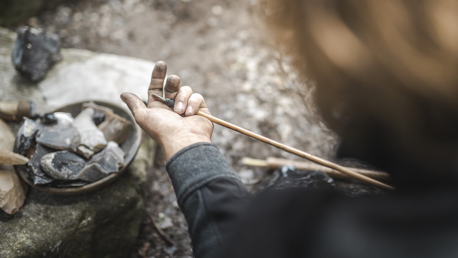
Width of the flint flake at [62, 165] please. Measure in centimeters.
~5.7 cm

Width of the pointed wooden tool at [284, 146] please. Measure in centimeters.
~1.1 cm

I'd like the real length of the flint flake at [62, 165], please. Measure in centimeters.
~8.7 cm

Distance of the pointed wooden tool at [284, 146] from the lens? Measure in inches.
~20.2 in

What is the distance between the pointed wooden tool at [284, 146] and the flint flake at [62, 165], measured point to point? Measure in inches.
~17.2 in

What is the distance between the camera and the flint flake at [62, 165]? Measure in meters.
~0.558 m

